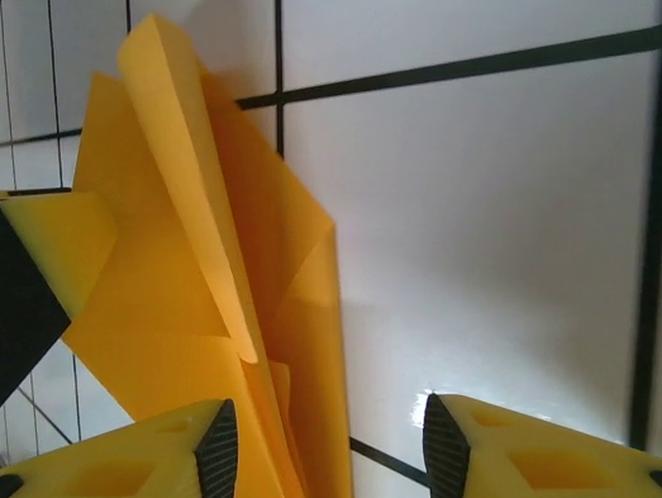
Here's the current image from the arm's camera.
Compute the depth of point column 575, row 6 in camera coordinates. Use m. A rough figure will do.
The depth is 0.09 m.
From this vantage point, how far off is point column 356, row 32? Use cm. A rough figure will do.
About 13 cm from the camera.
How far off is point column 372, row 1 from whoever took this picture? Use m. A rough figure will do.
Somewhere near 0.12 m.
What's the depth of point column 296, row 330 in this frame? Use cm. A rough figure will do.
That's 16 cm.
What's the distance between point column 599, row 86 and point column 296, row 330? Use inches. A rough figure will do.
My estimate is 4 in.
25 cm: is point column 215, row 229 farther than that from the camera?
no
